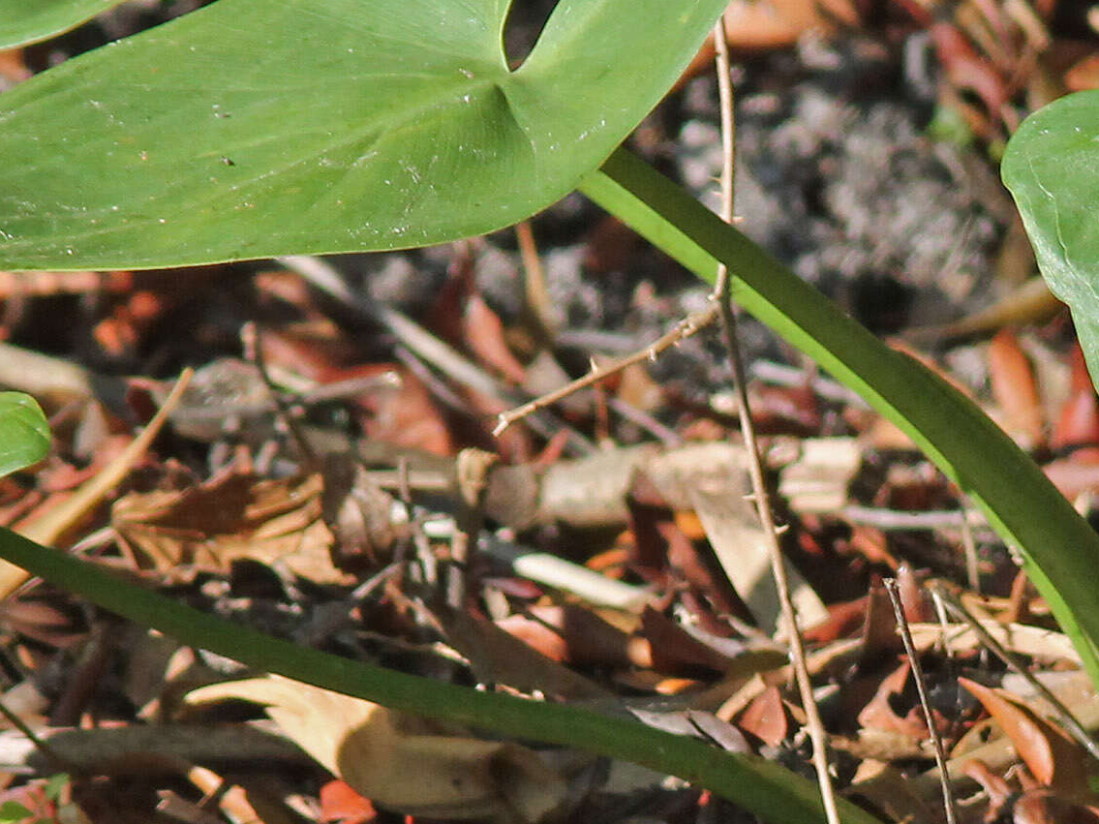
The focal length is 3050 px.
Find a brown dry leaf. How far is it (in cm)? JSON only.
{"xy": [405, 756], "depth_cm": 53.6}
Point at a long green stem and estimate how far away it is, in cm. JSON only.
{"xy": [490, 717], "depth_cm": 48.4}
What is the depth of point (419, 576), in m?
0.59
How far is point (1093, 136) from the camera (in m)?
0.41
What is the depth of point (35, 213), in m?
0.39
